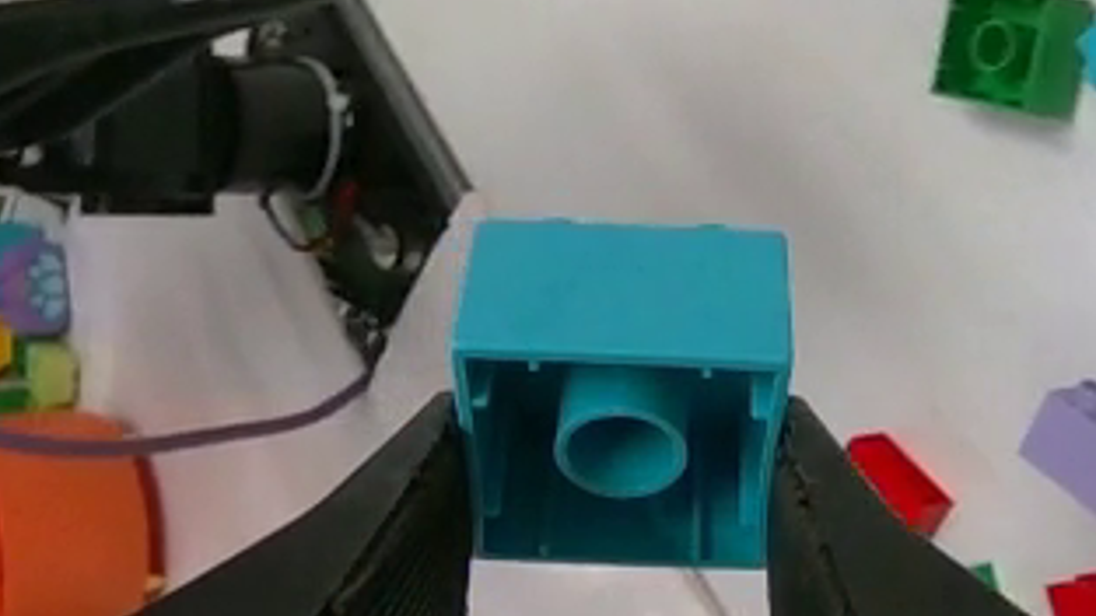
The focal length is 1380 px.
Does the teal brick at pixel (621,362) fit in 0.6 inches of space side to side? no
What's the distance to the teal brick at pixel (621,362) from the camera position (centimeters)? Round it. 13 centimeters
